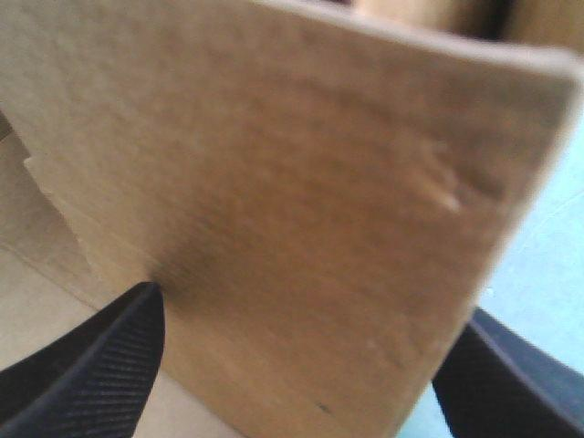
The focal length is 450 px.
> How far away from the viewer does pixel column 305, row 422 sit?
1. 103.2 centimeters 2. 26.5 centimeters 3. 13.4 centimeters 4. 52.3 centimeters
3. 13.4 centimeters
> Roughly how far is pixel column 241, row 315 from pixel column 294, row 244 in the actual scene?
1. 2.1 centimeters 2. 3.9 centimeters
2. 3.9 centimeters
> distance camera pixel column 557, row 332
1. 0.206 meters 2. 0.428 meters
1. 0.206 meters
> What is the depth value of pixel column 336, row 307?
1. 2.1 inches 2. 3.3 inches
2. 3.3 inches
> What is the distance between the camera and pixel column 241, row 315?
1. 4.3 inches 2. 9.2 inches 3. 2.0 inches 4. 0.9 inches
1. 4.3 inches
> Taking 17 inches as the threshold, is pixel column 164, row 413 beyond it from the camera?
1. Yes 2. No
2. No
